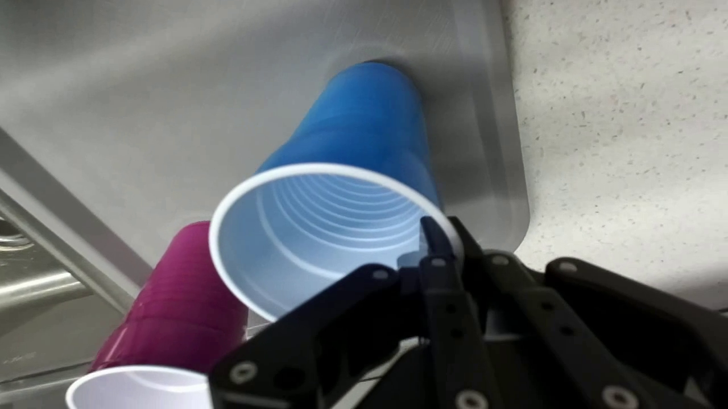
Can you tell how far point <441, 258> is from the camera?
=> 123 mm.
Can you tell how far the purple cup @ <182, 300> is from the camera?
=> 235 mm.
Can you tell how far point <73, 210> is from the camera?
=> 278 mm.
Can you tell how far point <422, 95> is from the camera?
=> 245 mm.
Can you tell how far point <190, 172> is from the camera?
=> 271 mm.
